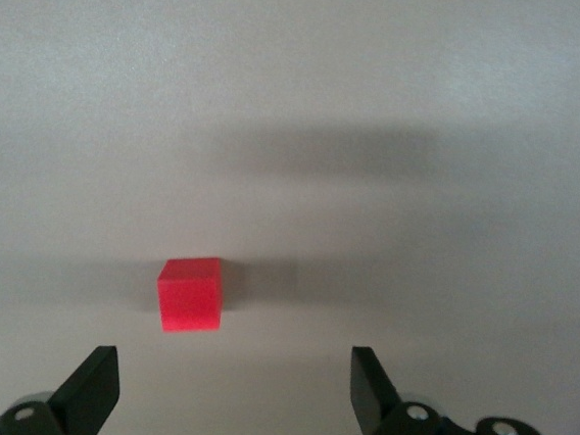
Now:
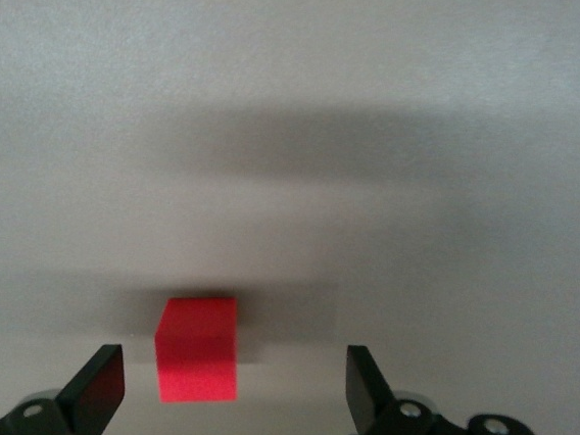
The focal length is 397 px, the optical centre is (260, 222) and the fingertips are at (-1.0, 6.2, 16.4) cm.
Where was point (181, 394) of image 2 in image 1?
[179, 325]
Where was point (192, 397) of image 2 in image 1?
[189, 327]
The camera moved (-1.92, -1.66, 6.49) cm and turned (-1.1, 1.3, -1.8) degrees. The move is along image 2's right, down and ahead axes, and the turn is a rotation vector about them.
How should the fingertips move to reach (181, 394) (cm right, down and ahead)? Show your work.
Same point in image 1: (179, 325)
Lens distortion: small
Corrected for the turn = (179, 325) rotated by (1.1, -1.3, 1.8) degrees = (167, 315)
Parallax in y = 315 − 394 = -79 px
Pixels from centre = 315 − 222 = 93 px
Depth = (focal length × move down − pixels from centre × move ahead) ÷ parallax = (397 × (-1.66) − 93 × 6.49) ÷ (-79) = (-659.02 − 603.57) ÷ (-79) = -1262.59 ÷ (-79) = 16.0 cm
Right of the camera = (x − centre x) × depth ÷ focal length = (181 − 260) × 16.0 ÷ 397 = -3.2 cm
Down from the camera = (y − centre y) × depth ÷ focal length = (394 − 222) × 16.0 ÷ 397 = 6.9 cm
From the fingertips = (right, down, depth) − fingertips = (-3.2, 6.9, 16.0) − (-1.0, 6.2, 16.4) = (-2.2, 0.7, -0.4) cm
Would the fingertips close on that exact spot? maybe
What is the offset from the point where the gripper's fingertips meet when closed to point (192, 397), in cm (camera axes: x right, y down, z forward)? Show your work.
Same point in image 1: (189, 327)
Lens distortion: small
Corrected for the turn = (189, 327) rotated by (1.1, -1.3, 1.8) degrees = (177, 317)
Parallax in y = 317 − 397 = -80 px
Pixels from centre = 317 − 222 = 95 px
Depth = (focal length × move down − pixels from centre × move ahead) ÷ parallax = (397 × (-1.66) − 95 × 6.49) ÷ (-80) = (-659.02 − 616.55) ÷ (-80) = -1275.57 ÷ (-80) = 15.9 cm
Right of the camera = (x − centre x) × depth ÷ focal length = (192 − 260) × 15.9 ÷ 397 = -2.7 cm
Down from the camera = (y − centre y) × depth ÷ focal length = (397 − 222) × 15.9 ÷ 397 = 7.0 cm
From the fingertips = (right, down, depth) − fingertips = (-2.7, 7.0, 15.9) − (-1.0, 6.2, 16.4) = (-1.7, 0.8, -0.5) cm
Would the fingertips close on that exact spot? yes
